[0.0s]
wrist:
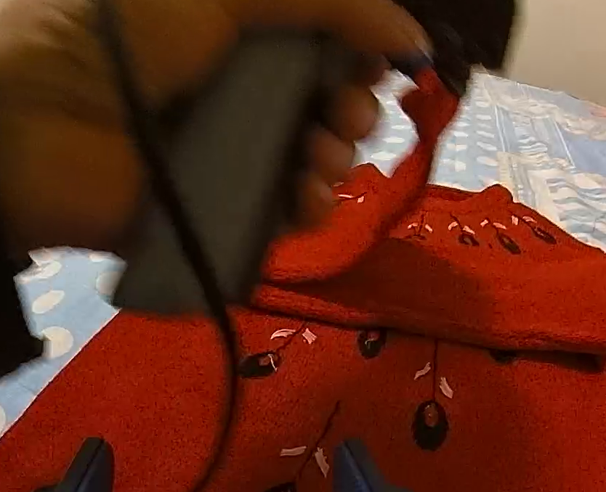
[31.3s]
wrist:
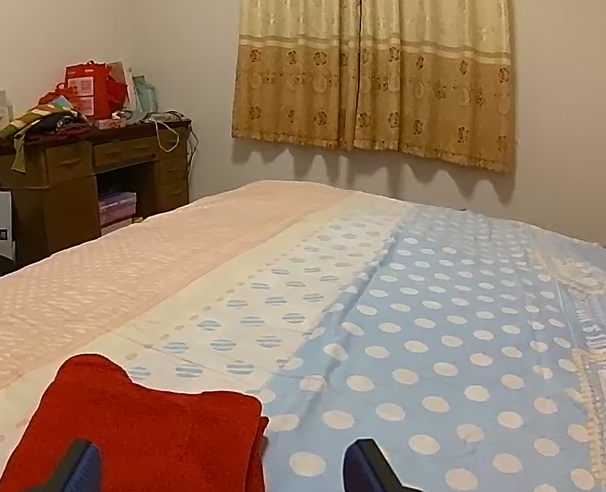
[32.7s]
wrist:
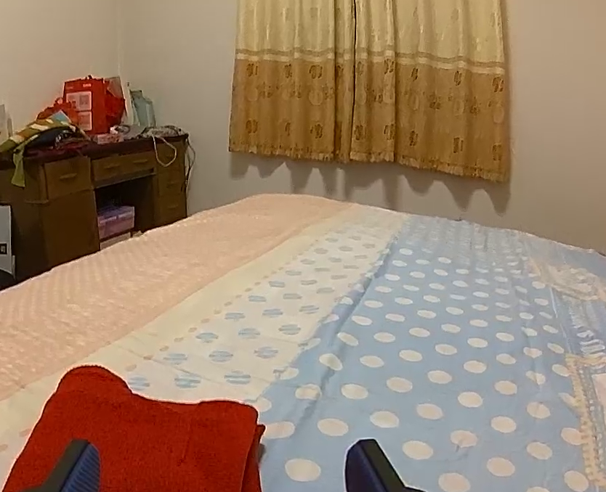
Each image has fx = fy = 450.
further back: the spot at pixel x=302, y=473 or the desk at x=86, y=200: The desk at x=86, y=200
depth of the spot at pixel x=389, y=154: 219.4 cm
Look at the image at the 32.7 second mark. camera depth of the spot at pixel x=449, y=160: 216.6 cm
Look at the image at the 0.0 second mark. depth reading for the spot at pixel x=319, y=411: 21.4 cm
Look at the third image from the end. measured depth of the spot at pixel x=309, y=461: 18.9 cm
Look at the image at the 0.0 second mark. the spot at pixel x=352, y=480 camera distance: 9.5 cm
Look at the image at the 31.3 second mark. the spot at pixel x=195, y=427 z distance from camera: 31.9 cm
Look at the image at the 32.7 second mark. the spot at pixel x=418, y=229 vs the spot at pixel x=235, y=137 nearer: The spot at pixel x=418, y=229
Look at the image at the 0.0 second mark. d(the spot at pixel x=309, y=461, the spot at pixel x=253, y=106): 15.8 cm
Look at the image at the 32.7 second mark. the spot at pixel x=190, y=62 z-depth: 258.5 cm
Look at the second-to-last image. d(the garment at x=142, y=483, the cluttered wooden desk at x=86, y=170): 192.3 cm
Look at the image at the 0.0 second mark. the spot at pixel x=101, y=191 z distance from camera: 8.9 cm
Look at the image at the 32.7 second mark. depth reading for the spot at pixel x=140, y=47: 267.2 cm
